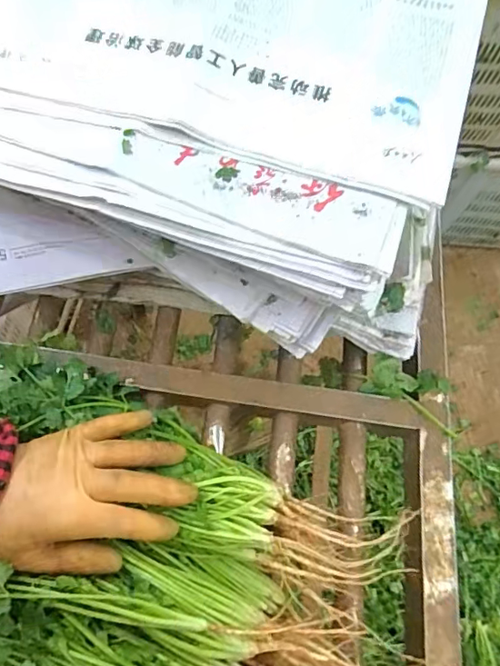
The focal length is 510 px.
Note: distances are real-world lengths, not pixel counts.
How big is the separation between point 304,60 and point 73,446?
0.339 m

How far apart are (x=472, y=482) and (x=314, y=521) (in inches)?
39.74

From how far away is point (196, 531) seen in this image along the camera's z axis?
1.199ft

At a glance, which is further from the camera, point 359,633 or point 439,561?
point 439,561

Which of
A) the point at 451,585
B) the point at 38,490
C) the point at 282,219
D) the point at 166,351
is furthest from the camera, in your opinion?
the point at 166,351

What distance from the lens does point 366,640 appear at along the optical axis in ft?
1.204

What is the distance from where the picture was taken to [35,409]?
1.247 ft

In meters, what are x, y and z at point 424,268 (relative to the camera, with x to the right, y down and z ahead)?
(0.152, -0.057, 0.485)

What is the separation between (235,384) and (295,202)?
162 mm

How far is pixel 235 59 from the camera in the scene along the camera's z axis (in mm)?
403

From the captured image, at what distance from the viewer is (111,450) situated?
13.85 inches

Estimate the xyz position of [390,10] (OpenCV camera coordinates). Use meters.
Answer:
(0.111, -0.264, 0.446)

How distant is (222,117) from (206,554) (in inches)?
12.73

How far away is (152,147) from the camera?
0.363m

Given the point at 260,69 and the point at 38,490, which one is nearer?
the point at 38,490

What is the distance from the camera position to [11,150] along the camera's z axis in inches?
14.19

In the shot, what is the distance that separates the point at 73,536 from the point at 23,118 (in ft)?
0.997

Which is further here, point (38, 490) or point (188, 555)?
point (188, 555)

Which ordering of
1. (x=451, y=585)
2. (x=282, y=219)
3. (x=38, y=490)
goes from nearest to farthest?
(x=38, y=490) → (x=282, y=219) → (x=451, y=585)

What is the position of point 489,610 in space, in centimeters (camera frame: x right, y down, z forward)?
(48.6, 57.5, 111.2)

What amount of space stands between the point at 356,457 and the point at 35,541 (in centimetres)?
26.2

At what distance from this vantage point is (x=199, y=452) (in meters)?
0.394

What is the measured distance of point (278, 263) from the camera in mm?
360
